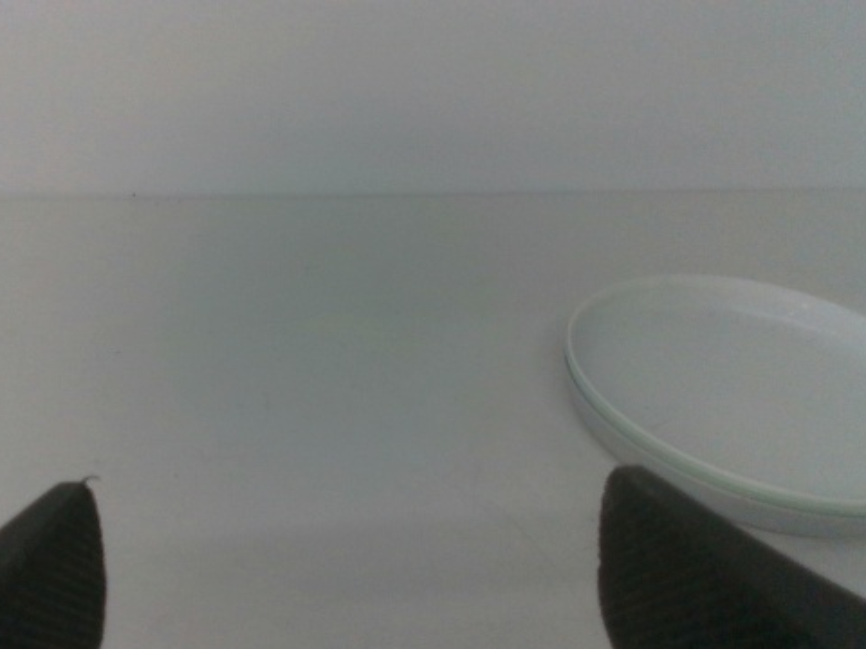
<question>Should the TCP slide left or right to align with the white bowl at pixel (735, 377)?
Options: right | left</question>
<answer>right</answer>
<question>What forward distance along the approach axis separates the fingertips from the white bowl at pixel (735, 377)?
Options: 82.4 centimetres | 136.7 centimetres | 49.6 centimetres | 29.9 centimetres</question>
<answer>29.9 centimetres</answer>
